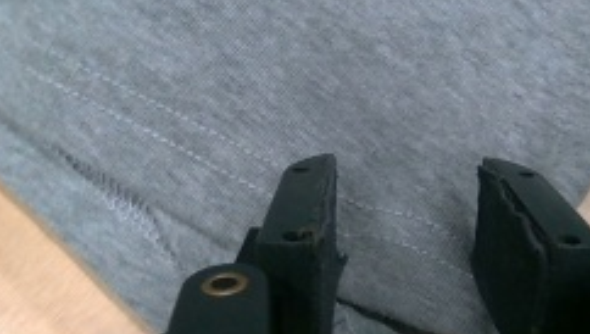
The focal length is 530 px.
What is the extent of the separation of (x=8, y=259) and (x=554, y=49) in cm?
11.9

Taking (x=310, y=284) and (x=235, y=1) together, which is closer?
(x=310, y=284)

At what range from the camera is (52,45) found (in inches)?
4.60

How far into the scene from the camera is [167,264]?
99mm

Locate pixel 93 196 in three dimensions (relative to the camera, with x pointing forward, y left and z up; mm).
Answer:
(105, 37, -6)

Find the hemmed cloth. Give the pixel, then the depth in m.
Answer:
(337, 28), 0.107 m

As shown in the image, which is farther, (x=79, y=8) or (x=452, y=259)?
(x=79, y=8)

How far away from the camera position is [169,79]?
0.109 metres

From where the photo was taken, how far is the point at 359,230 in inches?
3.74

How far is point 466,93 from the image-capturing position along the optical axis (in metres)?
0.099

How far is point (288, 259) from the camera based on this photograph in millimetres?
69

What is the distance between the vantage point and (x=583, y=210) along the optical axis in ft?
0.348

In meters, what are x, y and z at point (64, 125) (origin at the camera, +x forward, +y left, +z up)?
(0.110, 0.044, 0.008)

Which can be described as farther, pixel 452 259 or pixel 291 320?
pixel 452 259

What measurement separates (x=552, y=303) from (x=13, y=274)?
4.07 inches

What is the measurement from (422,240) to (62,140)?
0.072m

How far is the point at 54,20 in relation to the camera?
119 millimetres

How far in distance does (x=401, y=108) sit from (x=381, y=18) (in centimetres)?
2.5
